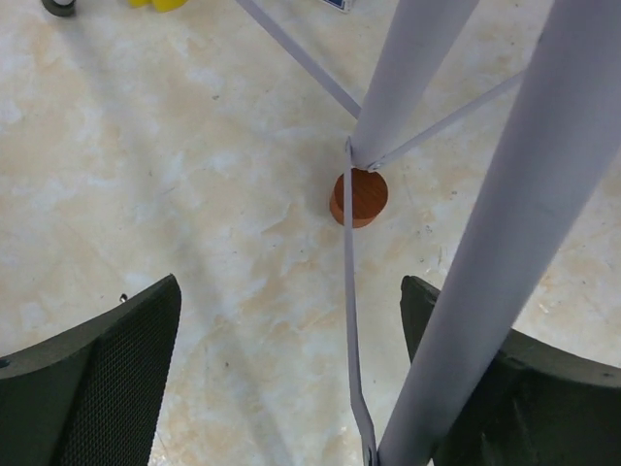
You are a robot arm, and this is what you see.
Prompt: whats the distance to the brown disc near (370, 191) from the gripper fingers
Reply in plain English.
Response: That's about 0.097 m.

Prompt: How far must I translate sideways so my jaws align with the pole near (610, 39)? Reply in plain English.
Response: From here, 0.035 m to the right.

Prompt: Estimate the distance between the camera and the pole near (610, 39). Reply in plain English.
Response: Maybe 0.045 m.

